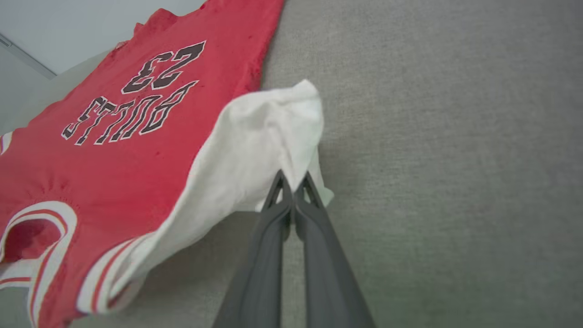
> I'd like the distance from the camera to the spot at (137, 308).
14.4 centimeters
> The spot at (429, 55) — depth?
15.8 centimeters
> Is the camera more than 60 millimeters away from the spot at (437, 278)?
yes
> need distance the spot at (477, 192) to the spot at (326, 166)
7.8 centimeters
